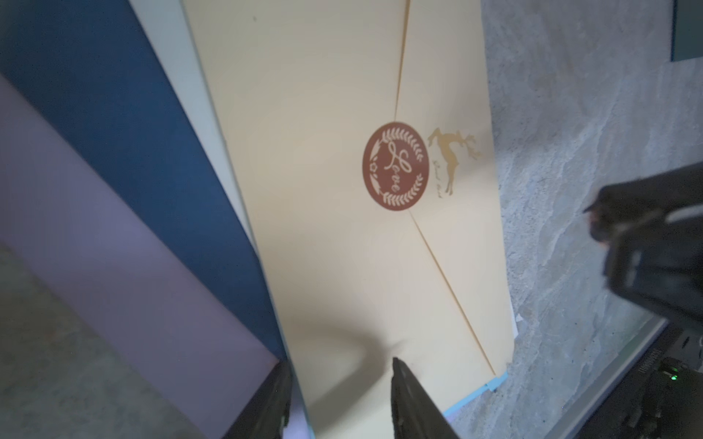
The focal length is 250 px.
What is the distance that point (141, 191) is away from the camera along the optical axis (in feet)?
0.232

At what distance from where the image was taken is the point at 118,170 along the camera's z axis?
0.223ft

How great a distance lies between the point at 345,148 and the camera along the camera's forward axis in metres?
0.092

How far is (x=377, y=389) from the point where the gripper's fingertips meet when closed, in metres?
0.030

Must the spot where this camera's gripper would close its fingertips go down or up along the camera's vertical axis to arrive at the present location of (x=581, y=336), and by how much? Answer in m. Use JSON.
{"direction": "down", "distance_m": 0.025}

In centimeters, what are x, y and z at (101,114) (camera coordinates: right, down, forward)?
(-6.4, -2.8, 6.5)

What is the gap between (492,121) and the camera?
0.402 ft

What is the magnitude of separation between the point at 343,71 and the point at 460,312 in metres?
0.119

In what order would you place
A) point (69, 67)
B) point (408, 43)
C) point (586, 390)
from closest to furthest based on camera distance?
point (69, 67)
point (408, 43)
point (586, 390)

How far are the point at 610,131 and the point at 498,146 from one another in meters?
0.112

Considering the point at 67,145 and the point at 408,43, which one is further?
the point at 408,43

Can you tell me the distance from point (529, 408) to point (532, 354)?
38 mm

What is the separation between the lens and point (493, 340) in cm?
14.3

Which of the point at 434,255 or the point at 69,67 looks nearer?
the point at 69,67

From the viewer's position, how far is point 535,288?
15.4 centimetres

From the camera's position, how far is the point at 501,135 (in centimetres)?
12.6

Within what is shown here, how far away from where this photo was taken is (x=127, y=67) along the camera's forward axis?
66 millimetres

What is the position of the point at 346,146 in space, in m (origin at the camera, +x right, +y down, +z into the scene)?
(0.002, -0.029, 0.092)

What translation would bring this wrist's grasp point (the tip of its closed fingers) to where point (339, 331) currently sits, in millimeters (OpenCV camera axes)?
(-1, -11, 6)

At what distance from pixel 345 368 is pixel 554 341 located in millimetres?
161

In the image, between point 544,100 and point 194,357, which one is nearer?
point 194,357

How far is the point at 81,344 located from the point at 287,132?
3.28 inches

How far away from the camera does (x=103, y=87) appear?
0.065m

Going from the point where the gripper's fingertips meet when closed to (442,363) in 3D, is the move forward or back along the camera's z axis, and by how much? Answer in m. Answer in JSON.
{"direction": "forward", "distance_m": 0.032}

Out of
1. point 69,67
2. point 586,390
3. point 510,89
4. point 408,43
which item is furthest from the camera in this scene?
point 586,390

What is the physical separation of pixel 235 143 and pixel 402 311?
0.306ft

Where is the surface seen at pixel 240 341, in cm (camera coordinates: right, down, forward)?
(-3.6, 3.7, 8.7)
